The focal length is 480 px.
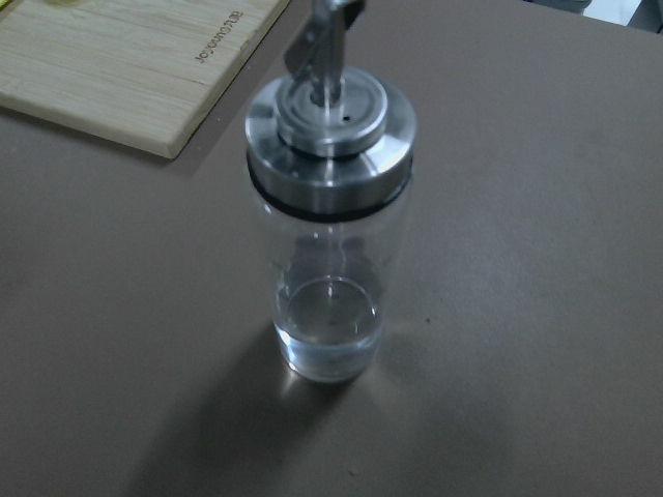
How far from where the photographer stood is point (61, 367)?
0.875 feet

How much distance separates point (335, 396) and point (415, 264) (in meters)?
0.096

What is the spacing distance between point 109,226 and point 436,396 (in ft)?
0.757

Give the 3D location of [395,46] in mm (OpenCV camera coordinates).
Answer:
(53, -172, 409)

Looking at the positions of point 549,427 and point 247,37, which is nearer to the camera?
point 549,427

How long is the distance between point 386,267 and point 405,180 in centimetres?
15.5

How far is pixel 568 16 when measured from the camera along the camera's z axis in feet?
1.417

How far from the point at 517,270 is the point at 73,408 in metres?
0.268

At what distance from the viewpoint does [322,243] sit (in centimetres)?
15.9

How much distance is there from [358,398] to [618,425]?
138mm

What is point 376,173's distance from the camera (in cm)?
13.7

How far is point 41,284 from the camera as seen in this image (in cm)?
29.3

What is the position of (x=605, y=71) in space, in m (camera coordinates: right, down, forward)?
(0.225, -0.145, 0.394)

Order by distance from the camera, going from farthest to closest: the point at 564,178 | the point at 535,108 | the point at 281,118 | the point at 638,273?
the point at 535,108 > the point at 564,178 > the point at 638,273 > the point at 281,118

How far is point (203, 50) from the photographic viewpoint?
380 mm

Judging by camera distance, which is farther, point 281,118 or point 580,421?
point 580,421

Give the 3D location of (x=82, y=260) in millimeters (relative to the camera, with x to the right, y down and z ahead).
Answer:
(-158, 8, 302)

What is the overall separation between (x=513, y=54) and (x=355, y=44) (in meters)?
0.134

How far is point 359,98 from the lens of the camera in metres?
0.137

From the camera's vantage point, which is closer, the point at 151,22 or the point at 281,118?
the point at 281,118

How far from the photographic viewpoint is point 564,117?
0.367m

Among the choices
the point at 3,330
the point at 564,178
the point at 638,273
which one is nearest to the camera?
the point at 3,330

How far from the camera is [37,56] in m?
0.377
